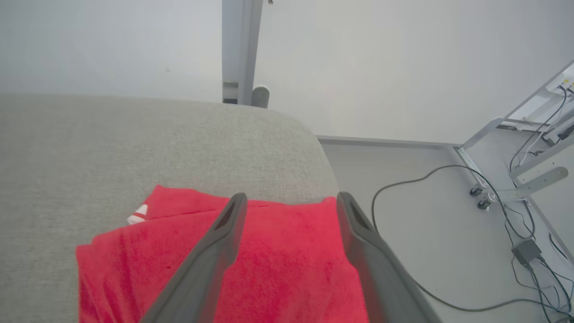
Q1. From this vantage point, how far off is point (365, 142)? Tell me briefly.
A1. Approximately 85.7cm.

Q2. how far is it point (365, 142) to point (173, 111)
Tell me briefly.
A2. About 70.4cm, straight-line.

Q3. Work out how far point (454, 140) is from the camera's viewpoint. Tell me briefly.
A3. Roughly 99.0cm from the viewpoint.

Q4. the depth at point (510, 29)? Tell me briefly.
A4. 58.4cm.

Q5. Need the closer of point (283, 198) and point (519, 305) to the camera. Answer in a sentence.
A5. It looks like point (283, 198) is nearer.

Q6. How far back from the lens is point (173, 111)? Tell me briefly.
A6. About 34.2cm from the camera.

